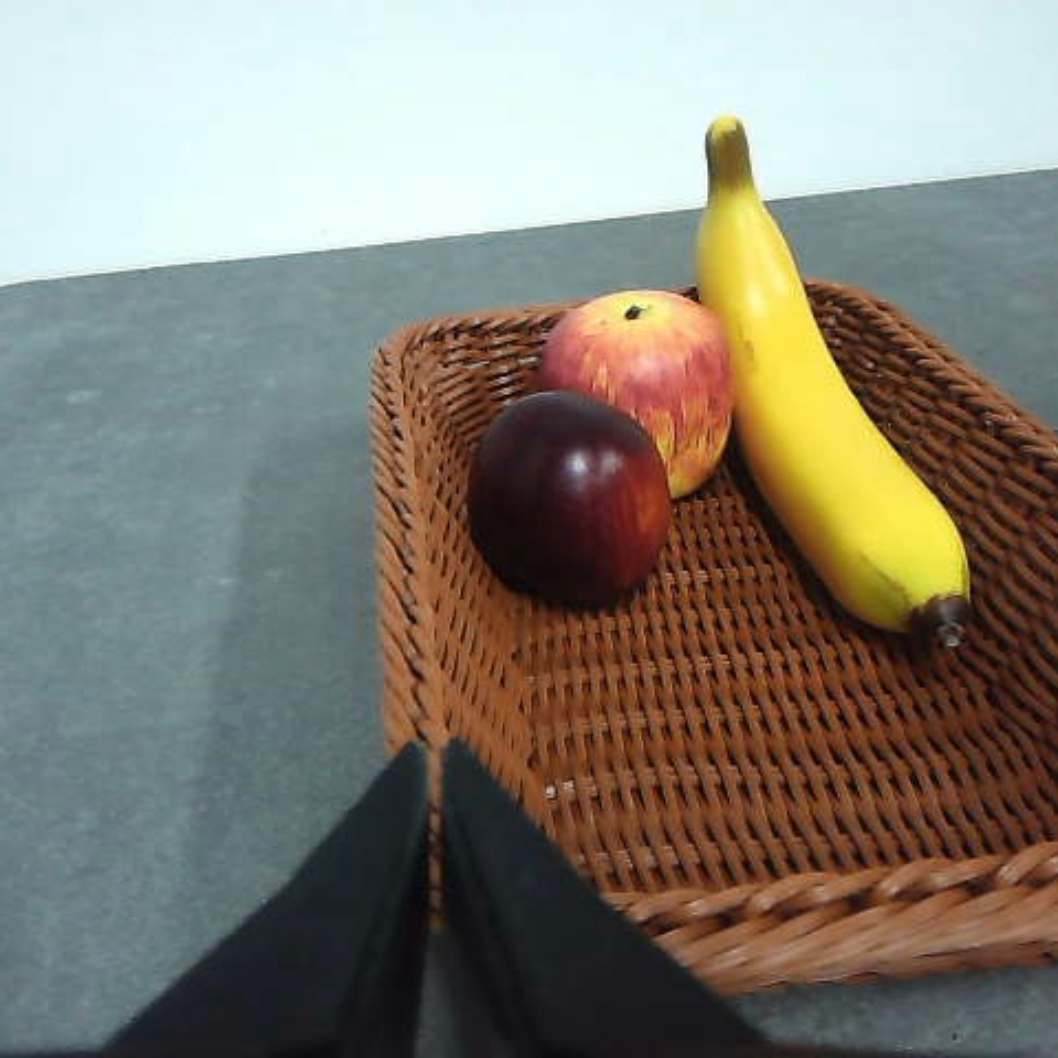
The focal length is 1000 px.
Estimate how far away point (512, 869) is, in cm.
8.9
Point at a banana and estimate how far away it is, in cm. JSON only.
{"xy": [816, 422], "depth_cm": 33.1}
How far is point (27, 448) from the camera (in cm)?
47.7
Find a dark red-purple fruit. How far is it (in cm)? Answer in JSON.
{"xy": [571, 497], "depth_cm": 29.5}
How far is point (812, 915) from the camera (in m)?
0.17
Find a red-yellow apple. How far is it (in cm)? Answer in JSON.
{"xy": [644, 375], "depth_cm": 33.2}
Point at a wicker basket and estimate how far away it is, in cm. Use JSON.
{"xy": [640, 730], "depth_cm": 27.9}
